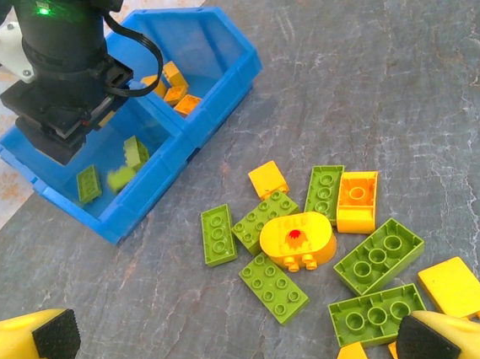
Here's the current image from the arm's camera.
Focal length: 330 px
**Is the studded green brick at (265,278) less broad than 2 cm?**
No.

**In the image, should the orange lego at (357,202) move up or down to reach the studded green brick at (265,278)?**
Down.

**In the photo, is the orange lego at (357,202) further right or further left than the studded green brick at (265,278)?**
Right.

